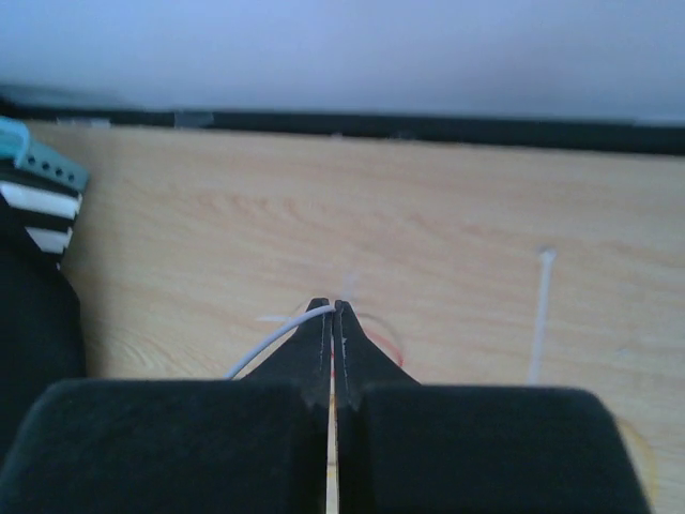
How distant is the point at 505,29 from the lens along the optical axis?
0.895 feet

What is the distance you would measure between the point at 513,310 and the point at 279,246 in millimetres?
209

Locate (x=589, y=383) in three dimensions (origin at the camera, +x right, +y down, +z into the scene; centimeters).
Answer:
(17.4, 8.9, 29.7)

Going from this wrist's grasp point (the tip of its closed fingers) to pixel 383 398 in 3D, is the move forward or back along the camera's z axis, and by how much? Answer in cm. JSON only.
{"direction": "back", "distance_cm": 11.6}

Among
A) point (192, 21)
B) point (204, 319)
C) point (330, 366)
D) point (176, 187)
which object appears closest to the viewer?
point (330, 366)

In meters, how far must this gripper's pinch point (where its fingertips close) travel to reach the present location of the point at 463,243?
0.223

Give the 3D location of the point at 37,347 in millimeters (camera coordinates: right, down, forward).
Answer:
(-284, 81, 384)

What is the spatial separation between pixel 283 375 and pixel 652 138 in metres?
0.377

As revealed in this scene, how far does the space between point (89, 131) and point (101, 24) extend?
0.597 feet

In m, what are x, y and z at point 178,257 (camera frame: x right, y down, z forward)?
(-0.168, -0.002, 0.422)

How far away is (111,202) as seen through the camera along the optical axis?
1.522ft

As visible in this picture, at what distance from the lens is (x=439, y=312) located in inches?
13.30

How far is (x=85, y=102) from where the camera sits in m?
0.523

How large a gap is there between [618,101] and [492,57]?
0.109m

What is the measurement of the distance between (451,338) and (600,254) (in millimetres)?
128

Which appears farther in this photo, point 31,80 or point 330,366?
point 31,80

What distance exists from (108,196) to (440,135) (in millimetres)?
365

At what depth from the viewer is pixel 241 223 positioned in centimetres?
41.0

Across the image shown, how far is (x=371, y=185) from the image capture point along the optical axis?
378 mm

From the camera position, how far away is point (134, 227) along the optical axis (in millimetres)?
447

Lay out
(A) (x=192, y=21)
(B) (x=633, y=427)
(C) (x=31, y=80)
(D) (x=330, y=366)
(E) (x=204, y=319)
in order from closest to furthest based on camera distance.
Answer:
(D) (x=330, y=366)
(B) (x=633, y=427)
(A) (x=192, y=21)
(E) (x=204, y=319)
(C) (x=31, y=80)

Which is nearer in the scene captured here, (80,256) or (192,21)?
(192,21)

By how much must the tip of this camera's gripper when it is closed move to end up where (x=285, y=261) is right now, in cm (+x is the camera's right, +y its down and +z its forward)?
(-4.9, -1.6, 23.8)

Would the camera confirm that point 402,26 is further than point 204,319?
No

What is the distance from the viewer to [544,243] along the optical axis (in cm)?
32.6

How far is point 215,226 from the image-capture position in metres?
0.417

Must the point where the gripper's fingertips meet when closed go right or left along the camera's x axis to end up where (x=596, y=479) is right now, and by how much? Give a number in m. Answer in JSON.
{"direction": "right", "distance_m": 0.023}
